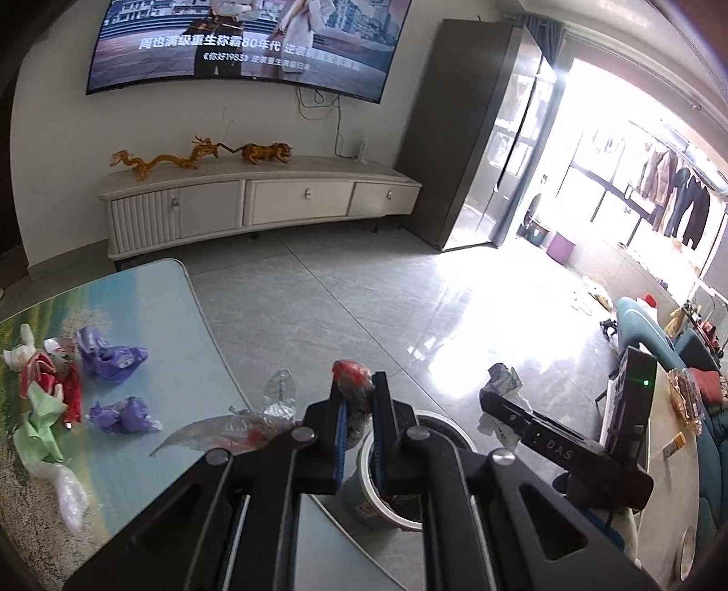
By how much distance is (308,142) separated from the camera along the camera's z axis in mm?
1353

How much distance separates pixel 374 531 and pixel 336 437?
66.2cm

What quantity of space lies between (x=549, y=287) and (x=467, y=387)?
1785mm

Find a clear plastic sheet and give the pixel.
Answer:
(218, 431)

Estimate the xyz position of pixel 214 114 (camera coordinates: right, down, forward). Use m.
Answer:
(-0.656, -0.866, 0.913)

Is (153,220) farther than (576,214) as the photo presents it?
No

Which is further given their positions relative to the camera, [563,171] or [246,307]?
[563,171]

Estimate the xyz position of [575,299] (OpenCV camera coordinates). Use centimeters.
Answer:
(208.0, -6.0, 211.8)

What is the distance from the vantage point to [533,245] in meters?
3.105

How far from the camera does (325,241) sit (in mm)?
1535

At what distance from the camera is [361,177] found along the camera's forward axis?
1402mm

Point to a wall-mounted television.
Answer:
(245, 41)

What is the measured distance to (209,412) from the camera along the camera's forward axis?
234 mm

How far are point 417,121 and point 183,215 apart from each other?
5.269 ft

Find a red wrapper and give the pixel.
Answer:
(54, 382)

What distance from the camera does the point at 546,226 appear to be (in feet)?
9.966

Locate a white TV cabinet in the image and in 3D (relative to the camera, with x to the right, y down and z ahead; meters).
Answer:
(255, 204), at (-0.468, -0.452, 1.130)

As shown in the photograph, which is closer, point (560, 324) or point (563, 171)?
point (560, 324)

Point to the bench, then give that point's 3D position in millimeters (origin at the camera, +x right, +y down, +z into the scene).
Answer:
[159, 318], at (-261, 16, 295)

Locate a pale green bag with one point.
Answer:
(41, 423)

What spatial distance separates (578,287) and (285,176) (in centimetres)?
316.4

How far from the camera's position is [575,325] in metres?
1.703

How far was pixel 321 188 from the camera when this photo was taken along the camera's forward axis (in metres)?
1.298
